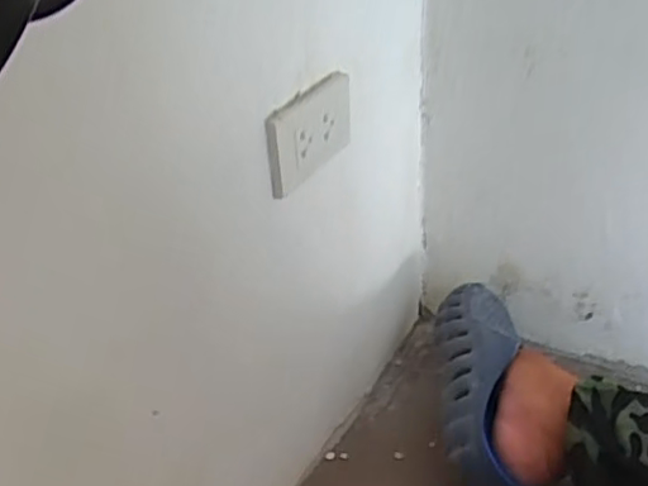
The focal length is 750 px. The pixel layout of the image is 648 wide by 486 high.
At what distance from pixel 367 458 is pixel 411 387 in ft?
0.46

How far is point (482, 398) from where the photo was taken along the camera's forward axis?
74.9 cm

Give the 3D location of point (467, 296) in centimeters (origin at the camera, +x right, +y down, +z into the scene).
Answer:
(17.1, 6.4, 89.6)

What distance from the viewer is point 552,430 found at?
72.0 cm

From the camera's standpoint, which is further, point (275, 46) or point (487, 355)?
point (487, 355)

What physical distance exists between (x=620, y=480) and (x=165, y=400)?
0.41 m

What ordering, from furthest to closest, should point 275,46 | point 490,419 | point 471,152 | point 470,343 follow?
1. point 471,152
2. point 470,343
3. point 490,419
4. point 275,46

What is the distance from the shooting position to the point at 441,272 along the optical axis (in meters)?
1.03

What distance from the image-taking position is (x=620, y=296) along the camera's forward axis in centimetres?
88.8

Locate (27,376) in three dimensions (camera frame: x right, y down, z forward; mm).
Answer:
(-230, 103, 569)

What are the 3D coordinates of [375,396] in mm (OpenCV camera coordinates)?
(61, 185, 900)

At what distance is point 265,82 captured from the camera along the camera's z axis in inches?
27.70

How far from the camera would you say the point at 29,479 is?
1.904 ft

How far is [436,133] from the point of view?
958 millimetres

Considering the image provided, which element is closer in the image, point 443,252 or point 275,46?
point 275,46

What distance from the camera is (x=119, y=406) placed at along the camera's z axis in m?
0.62

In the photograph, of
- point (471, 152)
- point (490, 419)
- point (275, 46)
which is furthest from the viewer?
point (471, 152)

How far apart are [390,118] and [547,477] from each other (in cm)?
41.0

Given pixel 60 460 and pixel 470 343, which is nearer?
pixel 60 460

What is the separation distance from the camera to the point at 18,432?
1.876 ft

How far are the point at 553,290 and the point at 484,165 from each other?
0.20 metres

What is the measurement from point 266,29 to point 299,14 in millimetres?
48

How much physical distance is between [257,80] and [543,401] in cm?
41.7
